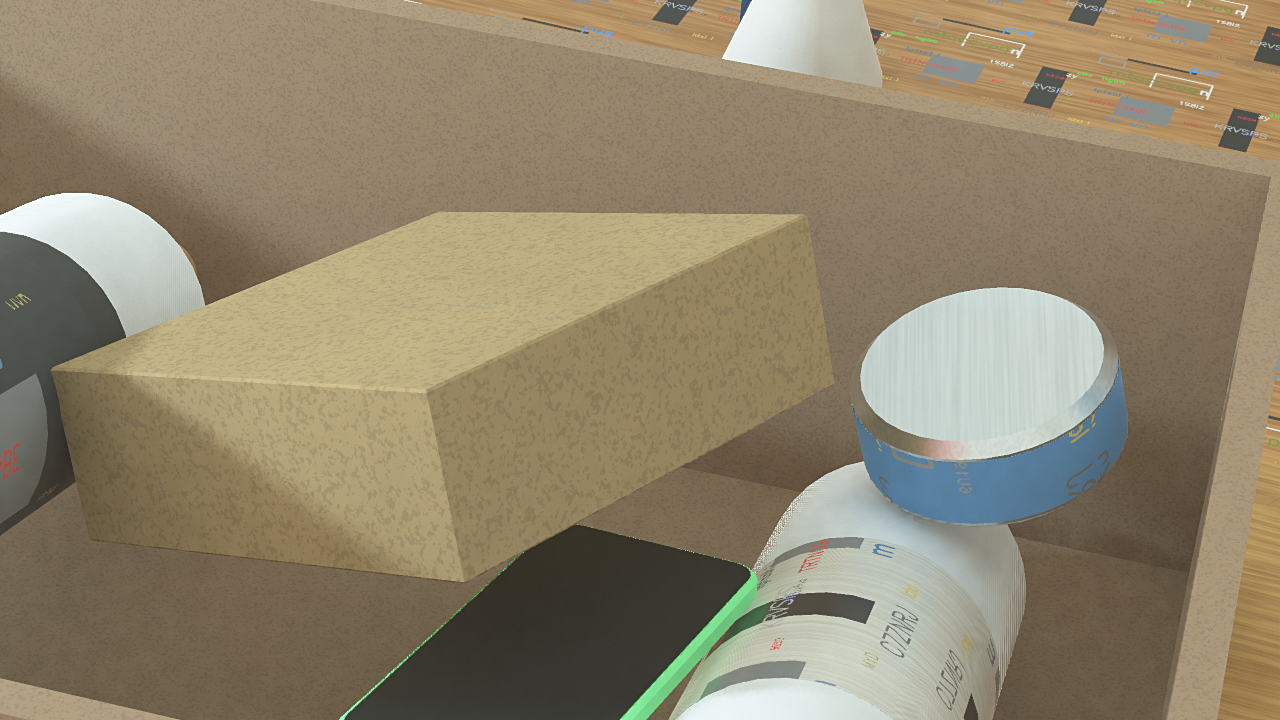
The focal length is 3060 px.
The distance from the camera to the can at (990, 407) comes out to 94.3 centimetres.
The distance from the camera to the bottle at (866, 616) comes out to 88.0 centimetres.
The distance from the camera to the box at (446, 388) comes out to 81.4 centimetres.
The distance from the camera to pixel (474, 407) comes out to 82.3 centimetres.
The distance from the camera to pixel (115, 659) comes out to 103.4 centimetres.
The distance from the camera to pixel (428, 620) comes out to 106.3 centimetres.
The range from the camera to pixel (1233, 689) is 106.4 centimetres.
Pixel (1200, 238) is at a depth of 104.0 centimetres.
